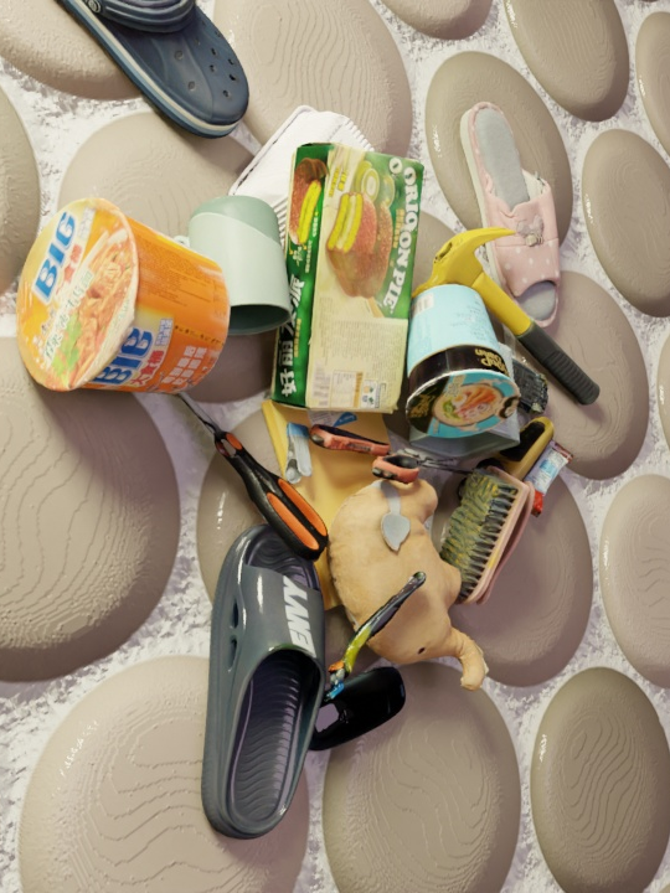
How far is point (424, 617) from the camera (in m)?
1.037
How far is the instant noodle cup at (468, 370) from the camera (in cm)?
110.0
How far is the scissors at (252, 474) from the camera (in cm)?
101.3
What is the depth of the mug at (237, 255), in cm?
101.4
